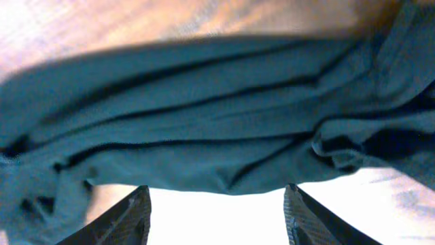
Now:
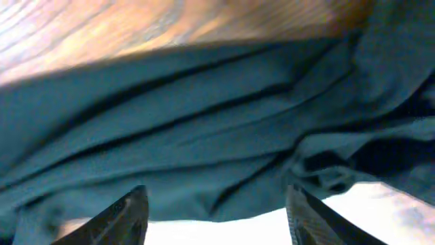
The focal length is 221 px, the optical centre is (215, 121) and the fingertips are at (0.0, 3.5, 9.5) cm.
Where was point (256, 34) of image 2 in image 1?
[290, 29]
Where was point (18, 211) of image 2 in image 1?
[58, 171]
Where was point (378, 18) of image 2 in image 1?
[401, 24]
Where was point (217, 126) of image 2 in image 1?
[248, 107]
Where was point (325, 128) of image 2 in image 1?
[343, 115]
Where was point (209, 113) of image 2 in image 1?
[242, 95]
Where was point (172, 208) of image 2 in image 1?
[194, 180]
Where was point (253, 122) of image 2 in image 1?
[282, 106]
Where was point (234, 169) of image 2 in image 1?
[258, 146]
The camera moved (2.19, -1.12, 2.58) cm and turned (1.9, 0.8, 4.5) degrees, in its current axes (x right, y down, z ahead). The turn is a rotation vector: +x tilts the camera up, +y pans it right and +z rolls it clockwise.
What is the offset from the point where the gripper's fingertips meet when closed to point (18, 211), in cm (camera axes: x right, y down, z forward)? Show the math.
Same point in image 1: (58, 171)
Lens distortion: small
Without the rotation = (58, 171) rotated by (-1.9, -0.8, -4.5) degrees = (57, 192)
Disparity in x = 57 - 18 = 39 px
Pixels from centre = 57 - 215 = -158 px
Depth = (focal length * move right - pixels from centre * move ahead) / disparity = (221 * 2.19 - (-158) * 2.58) / 39 = (483.99 - (-407.64)) / 39 = 891.63 / 39 = 22.9 cm
Right of the camera ~ -20.7 cm
Down from the camera ~ 9.5 cm
From the fingertips = (right, down, depth) - fingertips = (-20.7, 9.5, 22.9) - (0.0, 3.5, 9.5) = (-20.7, 6.0, 13.4) cm
Is that point where the fingertips would close? no
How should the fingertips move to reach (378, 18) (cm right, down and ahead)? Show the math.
Same point in image 1: (401, 24)
Lens distortion: small
Without the rotation = (401, 24) rotated by (-1.9, -0.8, -4.5) degrees = (385, 20)
Disparity in x = 385 - 378 = 7 px, too small to triangulate
Depth ~ 13.1 cm
Right of the camera ~ 9.8 cm
Down from the camera ~ -6.2 cm
From the fingertips = (right, down, depth) - fingertips = (9.8, -6.2, 13.1) - (0.0, 3.5, 9.5) = (9.8, -9.7, 3.6) cm
Is that point where the fingertips would close? no
